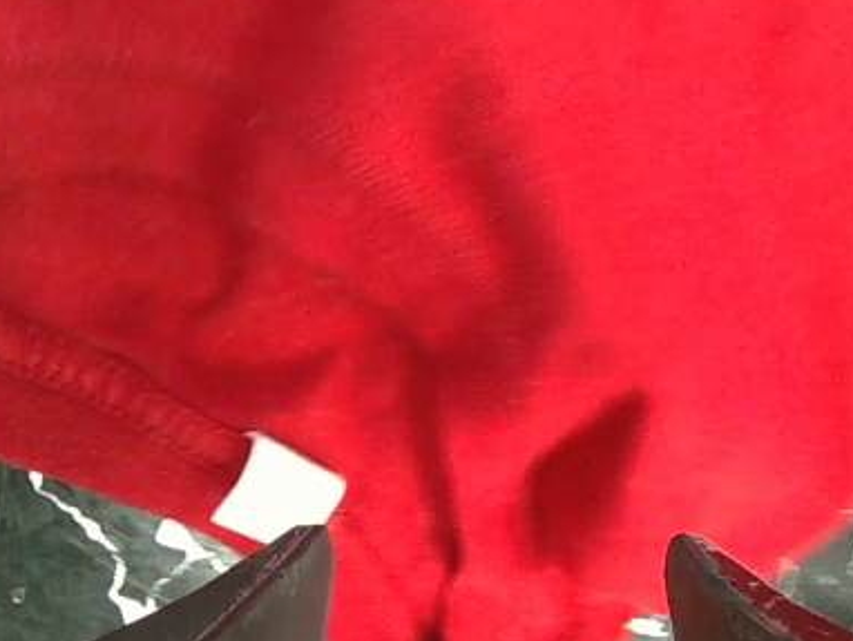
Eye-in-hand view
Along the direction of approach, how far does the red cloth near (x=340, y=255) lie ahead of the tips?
6.1 cm

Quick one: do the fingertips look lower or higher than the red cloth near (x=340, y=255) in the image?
lower

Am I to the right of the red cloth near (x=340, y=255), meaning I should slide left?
yes

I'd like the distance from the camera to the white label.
19.2 cm

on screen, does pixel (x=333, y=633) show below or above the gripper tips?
below

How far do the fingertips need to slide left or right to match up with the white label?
4.9 cm left

